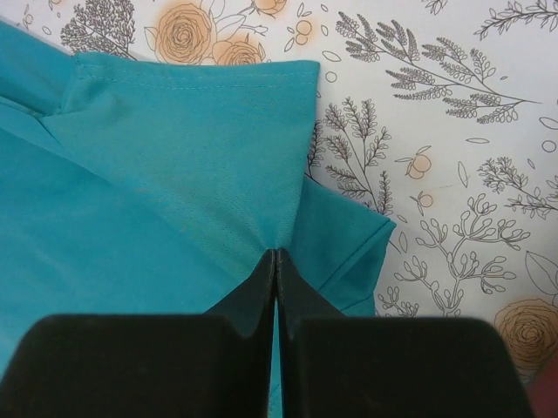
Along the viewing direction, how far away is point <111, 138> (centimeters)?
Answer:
21.0 cm
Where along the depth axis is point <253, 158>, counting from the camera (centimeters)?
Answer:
19.2 cm
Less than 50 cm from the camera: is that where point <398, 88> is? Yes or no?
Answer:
yes
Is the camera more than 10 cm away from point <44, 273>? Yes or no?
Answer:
yes
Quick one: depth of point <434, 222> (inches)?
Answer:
7.3 in
